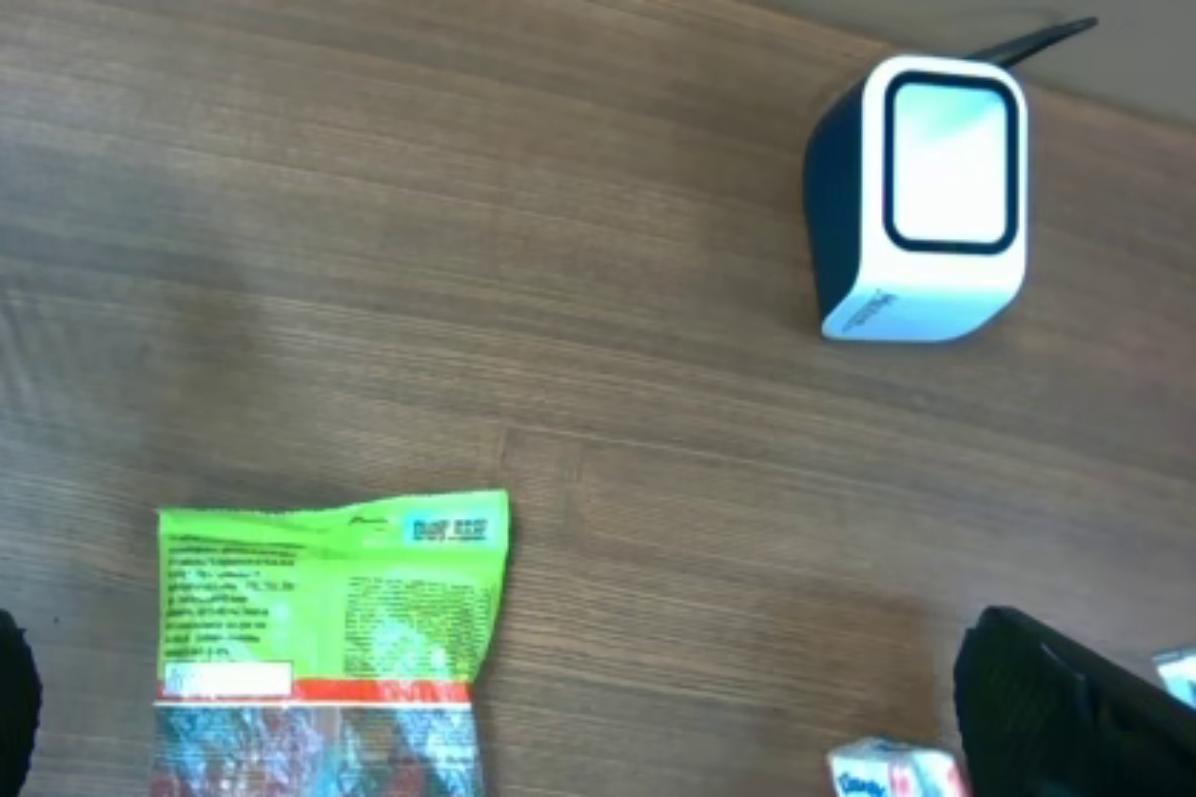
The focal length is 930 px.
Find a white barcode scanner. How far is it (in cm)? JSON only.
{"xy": [914, 155], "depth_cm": 42.8}
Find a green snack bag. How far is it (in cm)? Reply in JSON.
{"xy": [332, 604], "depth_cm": 36.3}
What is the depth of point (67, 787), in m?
0.348
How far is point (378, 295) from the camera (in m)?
0.439
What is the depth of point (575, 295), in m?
0.458
